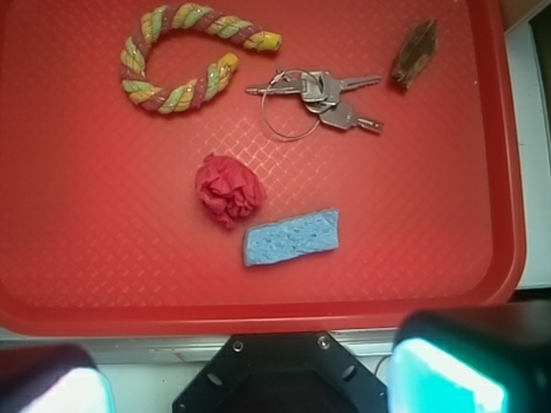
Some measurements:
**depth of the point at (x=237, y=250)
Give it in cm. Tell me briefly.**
About 28.5 centimeters from the camera.

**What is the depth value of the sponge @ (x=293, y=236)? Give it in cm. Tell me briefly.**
Somewhere near 26.8 centimeters.

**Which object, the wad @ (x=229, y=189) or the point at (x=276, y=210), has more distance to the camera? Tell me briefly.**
The point at (x=276, y=210), I'd say.

